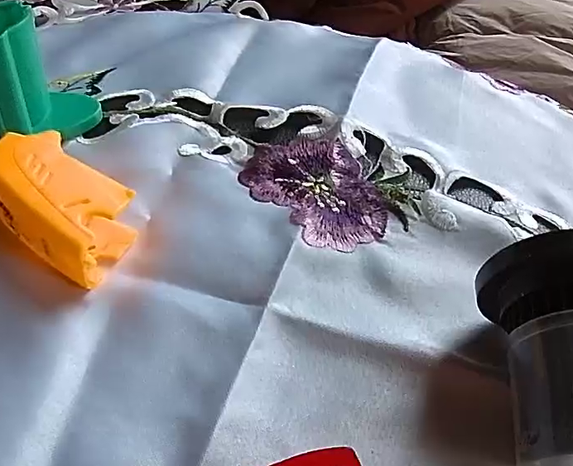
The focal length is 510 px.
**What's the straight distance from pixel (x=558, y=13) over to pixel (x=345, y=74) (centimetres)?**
30.5

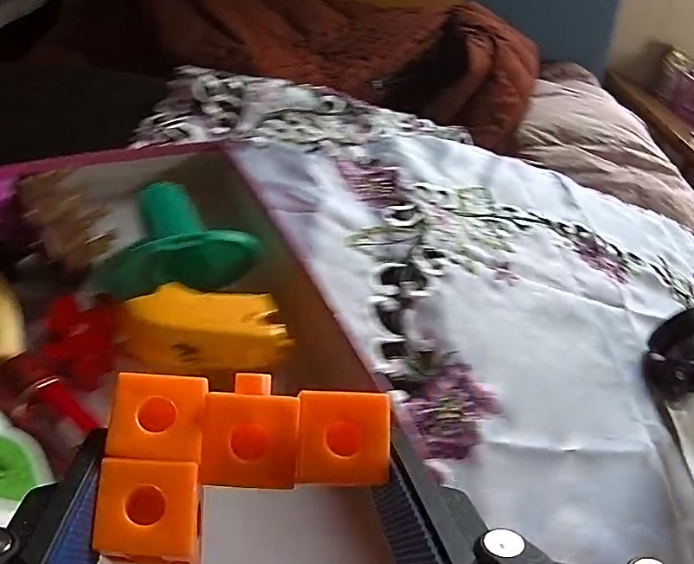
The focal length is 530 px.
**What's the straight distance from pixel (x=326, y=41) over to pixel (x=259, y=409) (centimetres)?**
73.8

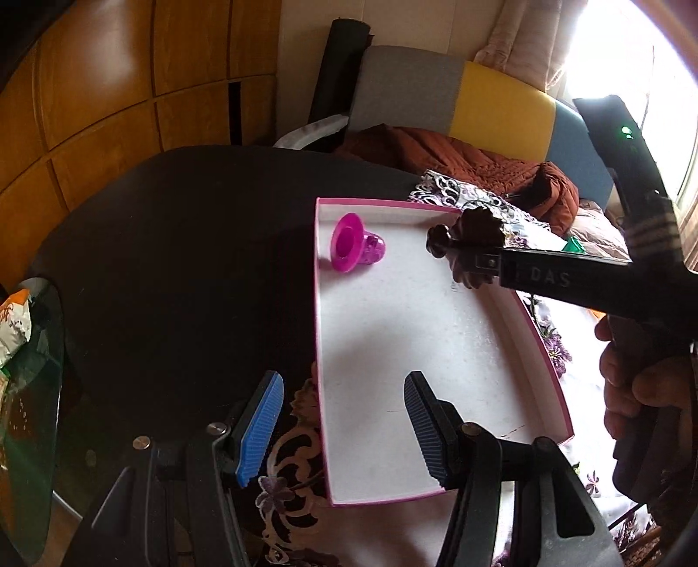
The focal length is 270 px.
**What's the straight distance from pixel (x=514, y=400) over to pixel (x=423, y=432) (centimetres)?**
14.9

